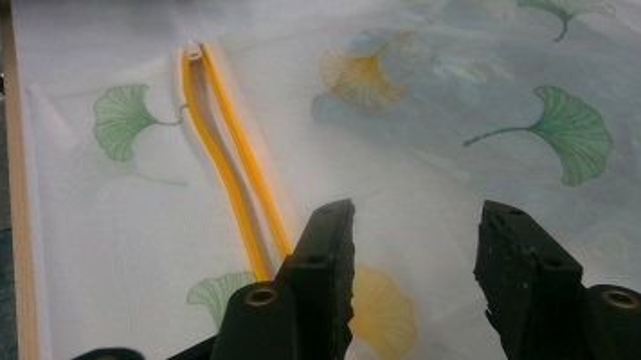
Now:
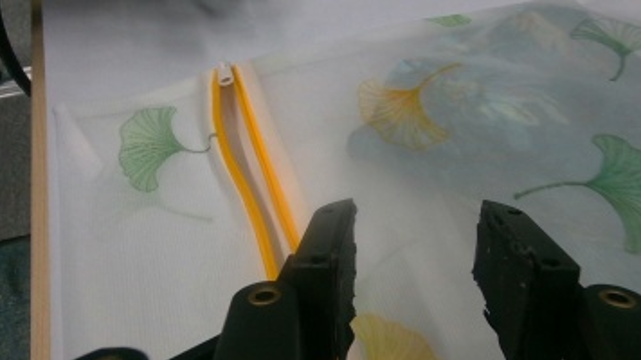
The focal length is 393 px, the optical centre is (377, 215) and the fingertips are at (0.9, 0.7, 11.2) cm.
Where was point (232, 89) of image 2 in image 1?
[201, 65]
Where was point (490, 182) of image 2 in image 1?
[443, 134]
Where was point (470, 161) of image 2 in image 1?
[425, 116]
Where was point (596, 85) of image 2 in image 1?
[540, 46]
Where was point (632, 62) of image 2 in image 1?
[574, 25]
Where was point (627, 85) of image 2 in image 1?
[568, 45]
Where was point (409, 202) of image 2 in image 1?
[372, 157]
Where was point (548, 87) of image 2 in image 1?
[496, 49]
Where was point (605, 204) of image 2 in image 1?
[545, 145]
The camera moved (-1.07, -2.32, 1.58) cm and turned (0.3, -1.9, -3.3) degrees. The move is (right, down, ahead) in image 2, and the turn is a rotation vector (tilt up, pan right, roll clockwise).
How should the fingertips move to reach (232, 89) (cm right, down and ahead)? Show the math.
Same point in image 1: (201, 65)
Lens distortion: small
With the camera's turn undone = (201, 65) rotated by (-0.3, 1.9, 3.3) degrees = (225, 60)
Disparity in y = 60 - 89 = -29 px
Pixels from centre = 60 - 215 = -155 px
Depth = (focal length × move down - pixels from centre × move ahead) / disparity = (393 × (-2.32) - (-155) × 1.58) / (-29) = (-911.76 - (-244.9)) / (-29) = -666.86 / (-29) = 23.0 cm
Right of the camera = (x - centre x) × depth / focal length = (232 - 377) × 23.0 / 393 = -8.5 cm
Down from the camera = (y - centre y) × depth / focal length = (89 - 215) × 23.0 / 393 = -7.4 cm
From the fingertips = (right, down, depth) - fingertips = (-8.5, -7.4, 23.0) - (0.9, 0.7, 11.2) = (-9.4, -8.1, 11.8) cm
Between the fingers? no
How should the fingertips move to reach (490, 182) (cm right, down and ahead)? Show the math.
Same point in image 1: (443, 134)
Lens distortion: small
With the camera's turn undone = (443, 134) rotated by (-0.3, 1.9, 3.3) degrees = (461, 140)
Disparity in y = 140 - 182 = -42 px
Pixels from centre = 140 - 215 = -75 px
Depth = (focal length × move down - pixels from centre × move ahead) / disparity = (393 × (-2.32) - (-75) × 1.58) / (-42) = (-911.76 - (-118.5)) / (-42) = -793.26 / (-42) = 18.9 cm
Right of the camera = (x - centre x) × depth / focal length = (490 - 377) × 18.9 / 393 = 5.4 cm
Down from the camera = (y - centre y) × depth / focal length = (182 - 215) × 18.9 / 393 = -1.6 cm
From the fingertips = (right, down, depth) - fingertips = (5.4, -1.6, 18.9) - (0.9, 0.7, 11.2) = (4.5, -2.3, 7.7) cm
Between the fingers? no
